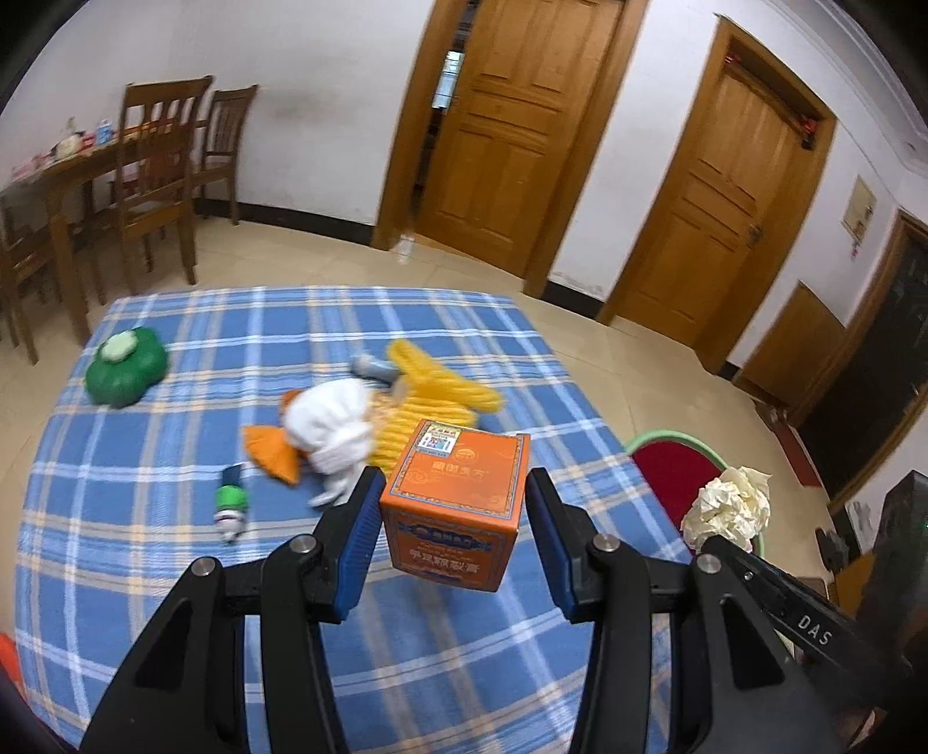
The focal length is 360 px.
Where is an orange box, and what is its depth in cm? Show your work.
Location: (452, 496)
Endpoints: (382, 494), (520, 514)
Apparent span = sqrt((520 - 382)**2 + (514 - 494)**2) = 139 px
Real span ~ 4.2 cm
Distance = focal length * real span / apparent span = 360 * 4.2 / 139 = 10.9 cm
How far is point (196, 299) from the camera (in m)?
0.332
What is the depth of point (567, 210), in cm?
159.1
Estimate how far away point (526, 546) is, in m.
0.230
